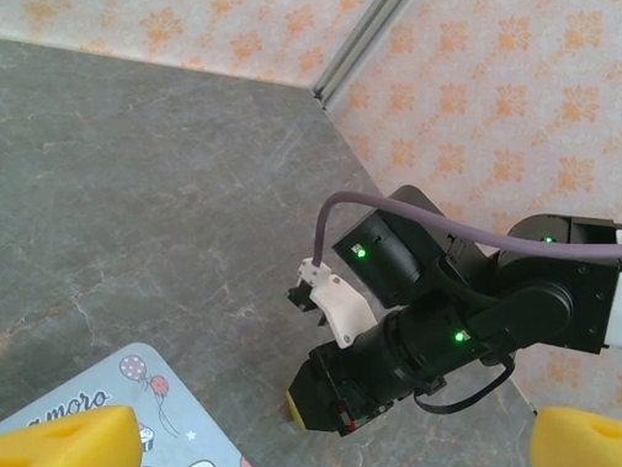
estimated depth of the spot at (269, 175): 640 mm
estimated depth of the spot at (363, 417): 353 mm
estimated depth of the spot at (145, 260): 451 mm
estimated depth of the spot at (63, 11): 569 mm
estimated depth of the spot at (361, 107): 893 mm
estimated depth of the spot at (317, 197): 670 mm
